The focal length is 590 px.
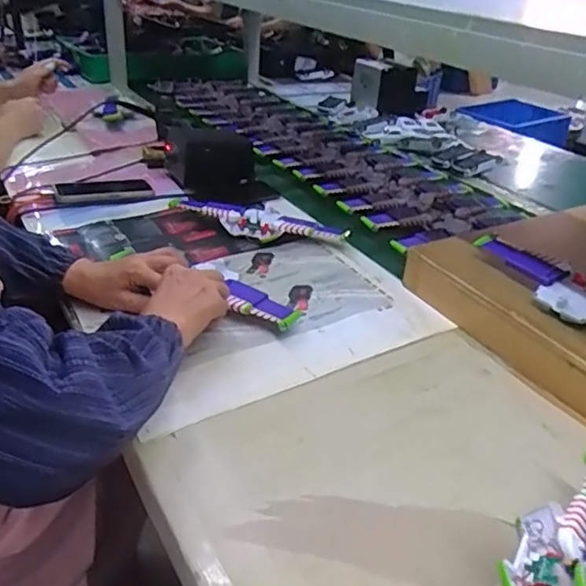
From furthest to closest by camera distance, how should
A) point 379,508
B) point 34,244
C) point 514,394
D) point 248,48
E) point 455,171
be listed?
point 248,48, point 455,171, point 34,244, point 514,394, point 379,508

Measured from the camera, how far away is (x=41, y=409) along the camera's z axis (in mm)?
382

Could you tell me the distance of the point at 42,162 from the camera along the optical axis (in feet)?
3.787

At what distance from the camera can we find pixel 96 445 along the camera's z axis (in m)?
0.408

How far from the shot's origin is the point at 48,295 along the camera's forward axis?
29.17 inches

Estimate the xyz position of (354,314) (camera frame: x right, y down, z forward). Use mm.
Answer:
(82, 28, 777)

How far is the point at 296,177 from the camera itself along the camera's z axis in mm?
1186

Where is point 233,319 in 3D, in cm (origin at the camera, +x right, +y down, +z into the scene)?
(-7.3, 3.3, 71.9)

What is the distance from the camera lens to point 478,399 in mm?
638

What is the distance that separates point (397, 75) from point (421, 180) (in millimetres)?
628

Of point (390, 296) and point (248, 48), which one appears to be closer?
point (390, 296)

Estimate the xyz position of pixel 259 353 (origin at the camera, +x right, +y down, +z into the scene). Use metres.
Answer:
(-0.039, 0.071, 0.689)

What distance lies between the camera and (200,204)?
98.3 centimetres

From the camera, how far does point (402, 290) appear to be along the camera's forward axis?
83.0cm

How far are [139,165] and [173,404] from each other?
664 millimetres

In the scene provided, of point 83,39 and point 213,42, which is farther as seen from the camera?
point 213,42

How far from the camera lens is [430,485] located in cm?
53.8

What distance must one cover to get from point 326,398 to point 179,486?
18.6 cm

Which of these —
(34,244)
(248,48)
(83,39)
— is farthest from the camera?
(248,48)

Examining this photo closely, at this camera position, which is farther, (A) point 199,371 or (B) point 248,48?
(B) point 248,48

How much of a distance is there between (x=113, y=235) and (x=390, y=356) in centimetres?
47.5

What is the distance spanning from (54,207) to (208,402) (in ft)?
1.751

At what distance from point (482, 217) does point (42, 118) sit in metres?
0.932
